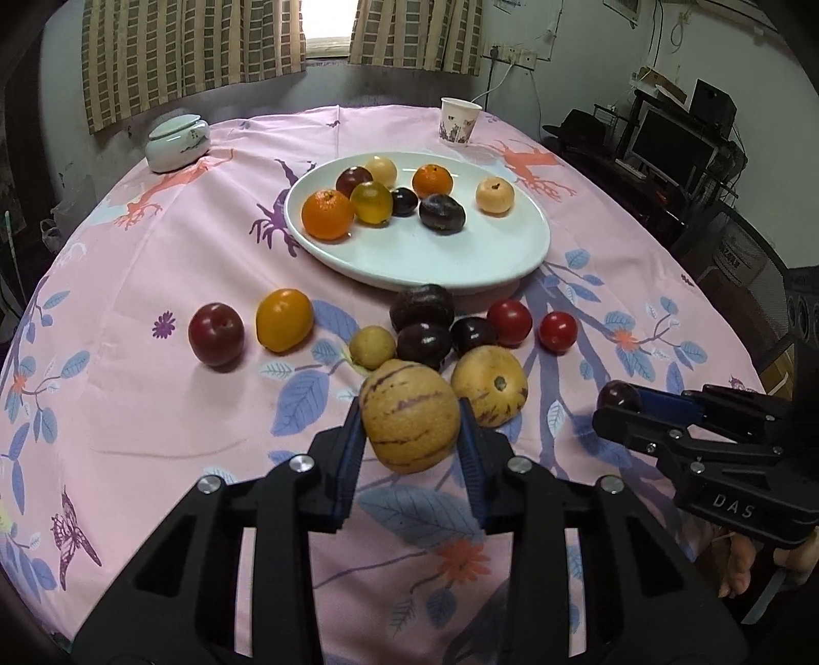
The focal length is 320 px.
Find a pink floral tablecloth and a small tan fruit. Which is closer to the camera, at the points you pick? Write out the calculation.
Pink floral tablecloth: pixel (153, 409), depth ~ 15.4 cm
Small tan fruit: pixel (373, 348), depth ~ 18.4 cm
Compare the depths: 15.4 < 18.4
Closer to the camera: pink floral tablecloth
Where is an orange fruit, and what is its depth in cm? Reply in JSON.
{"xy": [284, 319], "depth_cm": 18.4}
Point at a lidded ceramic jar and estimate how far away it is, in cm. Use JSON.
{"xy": [176, 141], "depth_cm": 36.5}
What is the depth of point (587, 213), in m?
0.372
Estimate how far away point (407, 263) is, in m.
0.258
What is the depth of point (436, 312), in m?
0.189
